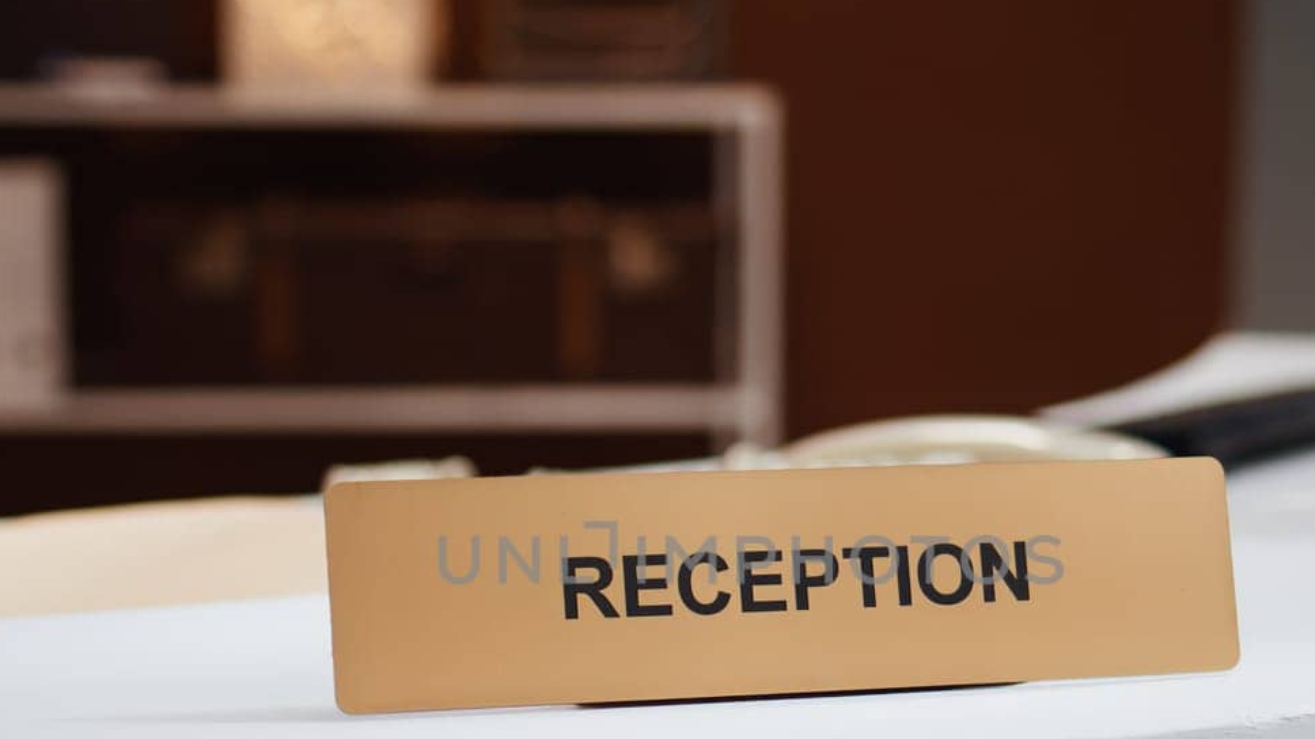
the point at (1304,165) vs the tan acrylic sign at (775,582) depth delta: 246.7cm
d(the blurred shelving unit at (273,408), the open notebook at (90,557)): 176.7cm
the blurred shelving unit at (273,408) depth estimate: 293.2cm
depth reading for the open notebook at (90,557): 118.3cm
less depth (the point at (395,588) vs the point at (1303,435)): the point at (395,588)
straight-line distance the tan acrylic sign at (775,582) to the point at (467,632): 9.4cm
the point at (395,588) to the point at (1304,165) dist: 262.6cm
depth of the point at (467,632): 90.6cm
